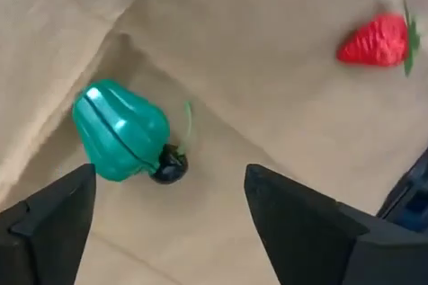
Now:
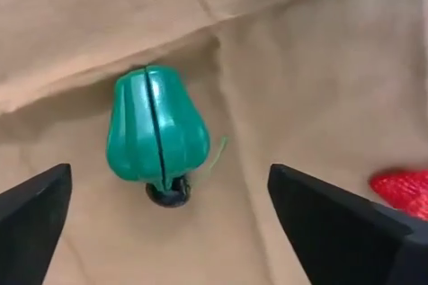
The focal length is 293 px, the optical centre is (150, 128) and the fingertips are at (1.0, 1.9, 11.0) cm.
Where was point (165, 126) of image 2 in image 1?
[119, 127]
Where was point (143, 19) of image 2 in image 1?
[64, 55]
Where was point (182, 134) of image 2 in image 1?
[137, 125]
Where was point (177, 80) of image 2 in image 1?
[113, 85]
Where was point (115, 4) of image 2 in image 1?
[37, 59]
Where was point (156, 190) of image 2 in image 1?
[152, 173]
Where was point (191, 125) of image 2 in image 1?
[142, 113]
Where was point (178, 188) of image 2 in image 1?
[170, 163]
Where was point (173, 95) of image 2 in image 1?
[113, 100]
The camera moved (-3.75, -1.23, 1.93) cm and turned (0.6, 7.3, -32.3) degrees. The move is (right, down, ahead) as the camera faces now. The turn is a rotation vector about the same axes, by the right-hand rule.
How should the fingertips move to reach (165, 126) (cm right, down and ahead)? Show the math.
Match in image 1: (119, 127)
Lens distortion: small
Corrected for the turn = (119, 127) rotated by (-0.6, -7.3, 32.3) degrees = (87, 103)
Disparity in x = 87 - 165 = -78 px
Pixels from centre = 87 - 150 = -63 px
Depth = (focal length · move right - pixels from centre · move ahead) / disparity = (293 · (-3.75) - (-63) · 1.93) / (-78) = (-1098.75 - (-121.59)) / (-78) = -977.16 / (-78) = 12.5 cm
Right of the camera = (x - centre x) · depth / focal length = (165 - 150) · 12.5 / 293 = 0.6 cm
Down from the camera = (y - centre y) · depth / focal length = (126 - 128) · 12.5 / 293 = -0.1 cm
Offset = (right, down, depth) - fingertips = (0.6, -0.1, 12.5) - (1.0, 1.9, 11.0) = (-0.4, -2.0, 1.5) cm
Between the fingers? no
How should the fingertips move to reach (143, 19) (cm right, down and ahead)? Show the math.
Match in image 1: (64, 55)
Lens distortion: small
Corrected for the turn = (64, 55) rotated by (-0.6, -7.3, 32.3) degrees = (78, 9)
Disparity in x = 78 - 143 = -65 px
Pixels from centre = 78 - 150 = -72 px
Depth = (focal length · move right - pixels from centre · move ahead) / disparity = (293 · (-3.75) - (-72) · 1.93) / (-65) = (-1098.75 - (-138.96)) / (-65) = -959.79 / (-65) = 14.8 cm
Right of the camera = (x - centre x) · depth / focal length = (143 - 150) · 14.8 / 293 = -0.4 cm
Down from the camera = (y - centre y) · depth / focal length = (19 - 128) · 14.8 / 293 = -5.5 cm
Offset = (right, down, depth) - fingertips = (-0.4, -5.5, 14.8) - (1.0, 1.9, 11.0) = (-1.4, -7.4, 3.8) cm
Between the fingers? no
